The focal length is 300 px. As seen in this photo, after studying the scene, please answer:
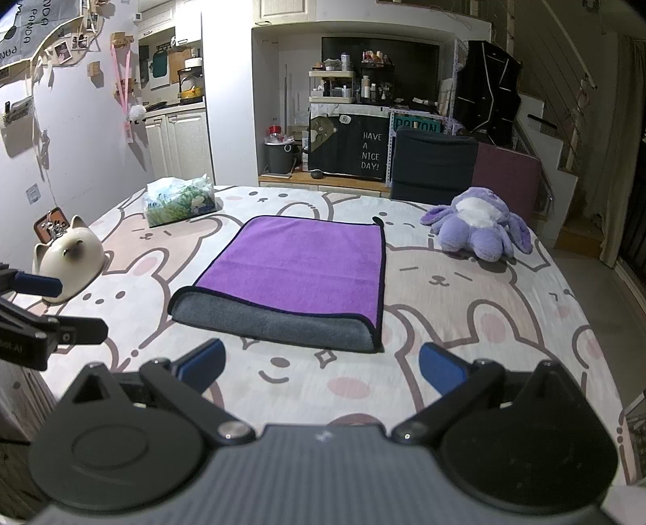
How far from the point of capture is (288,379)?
0.34 m

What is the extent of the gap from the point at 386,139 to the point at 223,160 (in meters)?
1.35

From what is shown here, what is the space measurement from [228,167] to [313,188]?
2.504 feet

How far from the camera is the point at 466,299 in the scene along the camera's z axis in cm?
44.7

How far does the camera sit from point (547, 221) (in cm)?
195.2

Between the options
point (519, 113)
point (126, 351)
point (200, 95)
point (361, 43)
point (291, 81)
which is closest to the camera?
point (126, 351)

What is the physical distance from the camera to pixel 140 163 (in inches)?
45.58

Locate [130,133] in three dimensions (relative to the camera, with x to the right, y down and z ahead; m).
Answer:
(-0.851, -0.621, 1.012)

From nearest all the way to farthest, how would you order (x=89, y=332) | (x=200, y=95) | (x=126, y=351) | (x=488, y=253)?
(x=89, y=332) < (x=126, y=351) < (x=488, y=253) < (x=200, y=95)

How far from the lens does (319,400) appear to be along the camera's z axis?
0.31 meters

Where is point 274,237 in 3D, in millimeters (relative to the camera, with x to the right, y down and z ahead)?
(-96, -72, 581)

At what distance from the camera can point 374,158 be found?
2143 mm

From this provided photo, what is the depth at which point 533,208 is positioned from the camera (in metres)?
1.74

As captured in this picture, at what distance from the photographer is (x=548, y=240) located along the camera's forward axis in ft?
6.68

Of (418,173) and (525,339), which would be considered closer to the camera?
(525,339)

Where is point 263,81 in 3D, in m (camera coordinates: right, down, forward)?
(-0.482, -1.534, 2.003)

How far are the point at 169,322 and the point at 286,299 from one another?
0.597 feet

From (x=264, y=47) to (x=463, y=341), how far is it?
2.48 m

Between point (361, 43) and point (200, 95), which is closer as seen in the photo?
point (361, 43)

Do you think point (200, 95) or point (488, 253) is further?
point (200, 95)

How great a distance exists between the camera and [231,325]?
15.03 inches

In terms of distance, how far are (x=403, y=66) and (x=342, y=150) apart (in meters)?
0.90

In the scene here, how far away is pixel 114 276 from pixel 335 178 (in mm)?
2030
